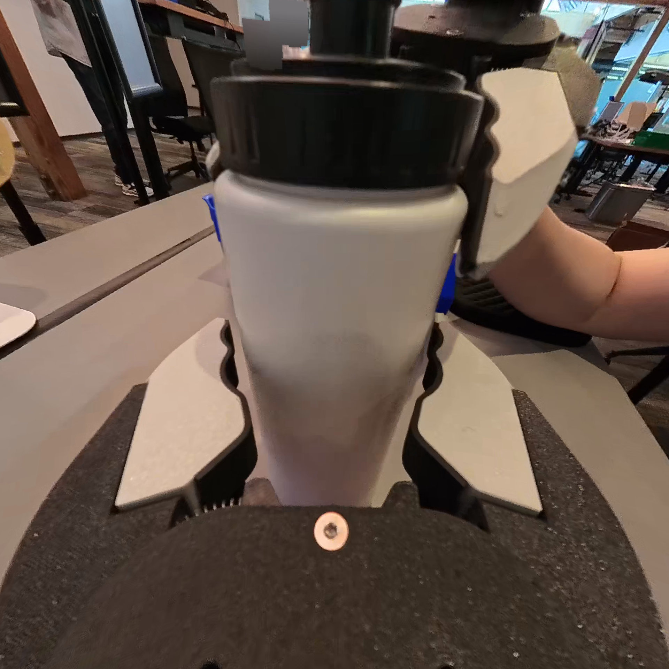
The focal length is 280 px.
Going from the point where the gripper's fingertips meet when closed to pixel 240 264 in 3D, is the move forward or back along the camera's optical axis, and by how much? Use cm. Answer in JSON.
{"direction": "back", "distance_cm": 7.3}

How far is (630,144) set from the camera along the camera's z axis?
3.028 metres

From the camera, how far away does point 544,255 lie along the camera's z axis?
0.264m

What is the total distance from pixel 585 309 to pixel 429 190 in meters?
0.340

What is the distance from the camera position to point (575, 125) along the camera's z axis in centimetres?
8.1

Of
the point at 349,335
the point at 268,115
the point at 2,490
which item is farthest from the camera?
the point at 2,490

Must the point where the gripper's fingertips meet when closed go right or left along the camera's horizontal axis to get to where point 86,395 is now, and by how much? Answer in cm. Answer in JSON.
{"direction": "left", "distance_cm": 20.2}

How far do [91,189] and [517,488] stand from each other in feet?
11.746

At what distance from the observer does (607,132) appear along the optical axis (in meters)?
3.490

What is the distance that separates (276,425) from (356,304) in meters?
0.064

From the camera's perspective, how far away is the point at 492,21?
4.60 inches

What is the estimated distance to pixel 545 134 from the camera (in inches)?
3.08

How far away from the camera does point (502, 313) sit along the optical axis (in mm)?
349

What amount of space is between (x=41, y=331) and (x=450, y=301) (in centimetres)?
39.9

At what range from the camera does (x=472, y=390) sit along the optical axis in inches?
3.39

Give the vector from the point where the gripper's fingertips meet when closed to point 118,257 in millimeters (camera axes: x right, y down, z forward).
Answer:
(-301, -101, 249)

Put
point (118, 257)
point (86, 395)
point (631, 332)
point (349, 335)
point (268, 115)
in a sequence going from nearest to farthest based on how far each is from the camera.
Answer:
point (268, 115)
point (349, 335)
point (86, 395)
point (631, 332)
point (118, 257)

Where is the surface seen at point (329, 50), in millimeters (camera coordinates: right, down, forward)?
(-1, -55, 55)

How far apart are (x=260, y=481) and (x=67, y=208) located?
9.988 feet

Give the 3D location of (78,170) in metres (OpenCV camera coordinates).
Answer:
(-2.618, -1.679, 2.875)

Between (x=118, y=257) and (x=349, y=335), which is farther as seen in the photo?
(x=118, y=257)

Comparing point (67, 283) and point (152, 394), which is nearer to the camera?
point (152, 394)

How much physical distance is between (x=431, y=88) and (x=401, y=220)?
2.2 centimetres

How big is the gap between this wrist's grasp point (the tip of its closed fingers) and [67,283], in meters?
0.377

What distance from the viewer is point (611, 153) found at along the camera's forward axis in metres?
3.848

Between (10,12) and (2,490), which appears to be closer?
(2,490)

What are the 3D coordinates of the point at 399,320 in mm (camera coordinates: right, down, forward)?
(18, -4, 76)
